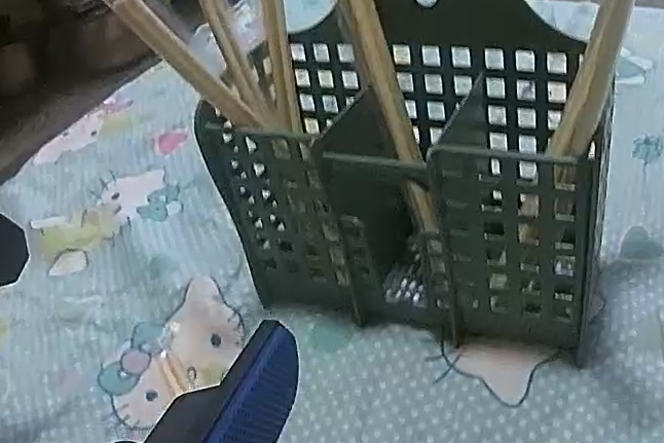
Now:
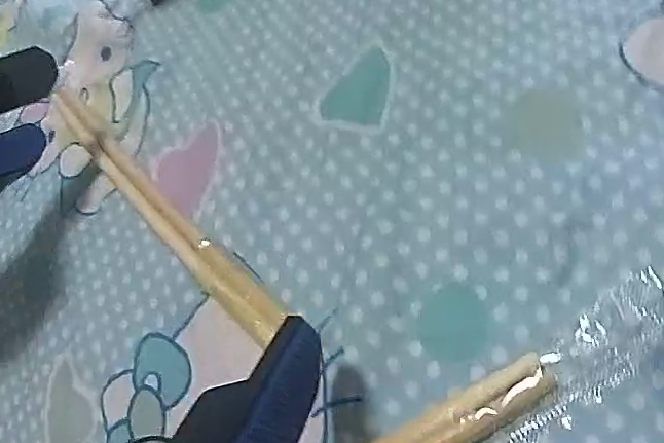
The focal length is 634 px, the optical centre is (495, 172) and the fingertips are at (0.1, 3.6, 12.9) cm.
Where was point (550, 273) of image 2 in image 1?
out of view
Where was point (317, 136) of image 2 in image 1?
out of view
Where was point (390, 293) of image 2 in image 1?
out of view
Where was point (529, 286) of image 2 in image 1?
out of view
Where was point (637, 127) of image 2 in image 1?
out of view
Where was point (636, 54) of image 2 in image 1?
out of view
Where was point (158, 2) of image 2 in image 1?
[270, 310]
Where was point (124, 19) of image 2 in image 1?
[235, 310]
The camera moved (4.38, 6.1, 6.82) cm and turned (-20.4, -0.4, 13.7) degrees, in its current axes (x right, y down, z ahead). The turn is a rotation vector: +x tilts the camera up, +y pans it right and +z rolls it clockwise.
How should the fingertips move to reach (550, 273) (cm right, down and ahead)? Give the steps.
In image 1: out of view, so can't triangulate
Estimated depth ≈ 13.6 cm
Right of the camera = (x − centre x) × depth / focal length = (550 − 495) × 13.6 / 634 = 1.2 cm
Down from the camera = (y − centre y) × depth / focal length = (273 − 172) × 13.6 / 634 = 2.2 cm
From the fingertips = (right, down, depth) − fingertips = (1.2, 2.2, 13.6) − (0.1, 3.6, 12.9) = (1.1, -1.4, 0.7) cm
Between the fingers? maybe
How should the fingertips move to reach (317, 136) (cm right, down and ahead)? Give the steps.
In image 1: out of view, so can't triangulate
Estimated depth ≈ 17.5 cm
Right of the camera ≈ -5.1 cm
Down from the camera ≈ -1.0 cm
From the fingertips = (right, down, depth) − fingertips = (-5.1, -1.0, 17.5) − (0.1, 3.6, 12.9) = (-5.2, -4.6, 4.6) cm
Between the fingers? no
